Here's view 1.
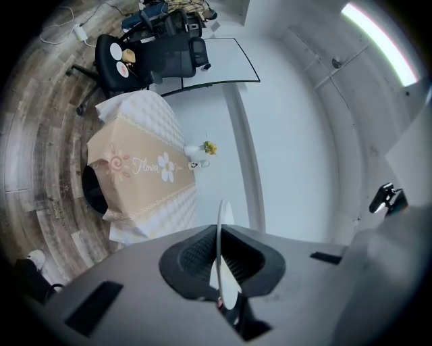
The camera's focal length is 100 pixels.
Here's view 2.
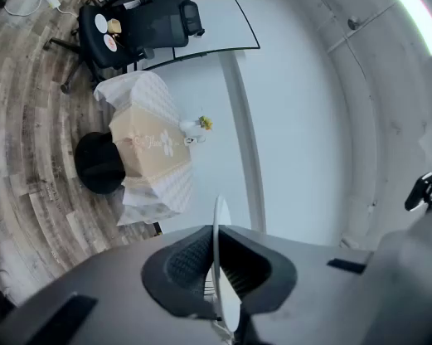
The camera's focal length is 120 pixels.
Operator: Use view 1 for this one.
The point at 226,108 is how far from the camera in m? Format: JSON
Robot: {"estimate_m": 1.113}
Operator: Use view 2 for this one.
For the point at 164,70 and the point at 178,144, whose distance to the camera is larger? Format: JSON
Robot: {"estimate": "point at 164,70"}
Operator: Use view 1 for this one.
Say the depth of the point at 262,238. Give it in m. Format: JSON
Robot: {"estimate_m": 0.068}
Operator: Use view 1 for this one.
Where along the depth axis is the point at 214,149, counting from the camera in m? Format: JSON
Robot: {"estimate_m": 0.822}
